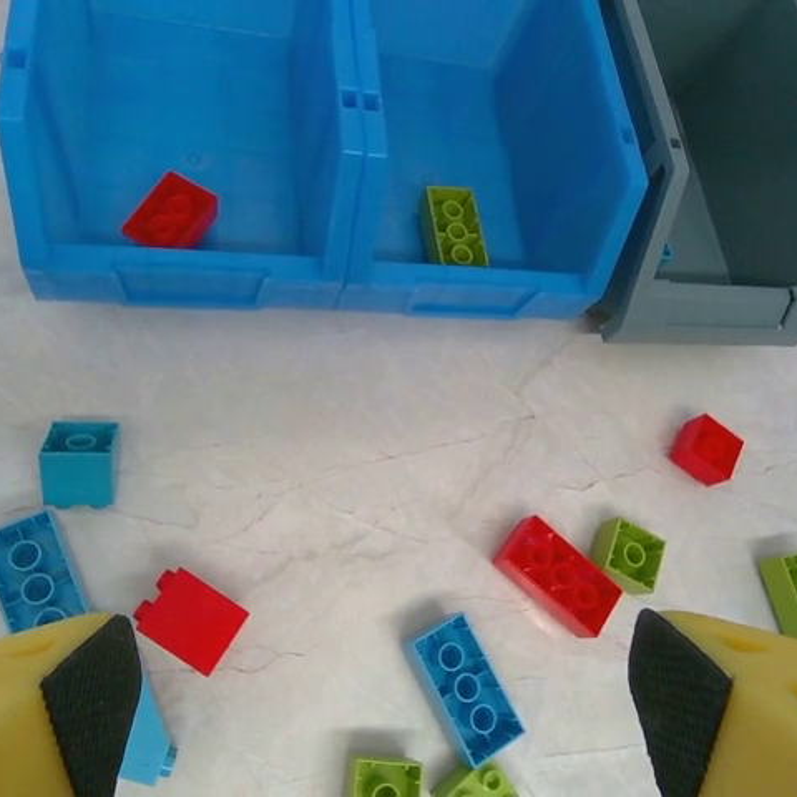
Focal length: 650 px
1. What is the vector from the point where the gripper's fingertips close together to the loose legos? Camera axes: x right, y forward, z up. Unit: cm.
[-8.3, 19.2, -6.1]
